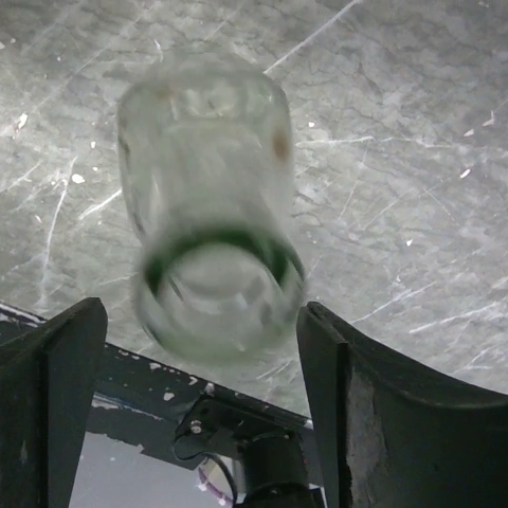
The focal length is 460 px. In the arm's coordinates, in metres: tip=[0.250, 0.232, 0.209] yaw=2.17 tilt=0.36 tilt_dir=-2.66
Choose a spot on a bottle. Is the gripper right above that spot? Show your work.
Bottle: at (205, 147)
Spot straight below the gripper: (198, 145)
Gap right in the picture: about 0.004 m
Gap up in the picture: about -0.001 m
Picture right, in the arm's axes = (cos(yaw), sin(yaw)) = (cos(2.17), sin(2.17)) = (-0.564, 0.826)
Picture up, in the arm's axes = (-sin(yaw), cos(yaw)) = (-0.826, -0.564)
Move = gap right * picture right + gap up * picture up = 0.004 * (-0.564, 0.826) + (-0.001) * (-0.826, -0.564) = (-0.001, 0.004) m
New position = tip + move = (0.250, 0.232) + (-0.001, 0.004) = (0.249, 0.236) m
Distance to move = sqrt((-0.001)^2 + 0.004^2) = 0.004 m
Lined up (within 0.02 m)? 0.004 < 0.02, so yes
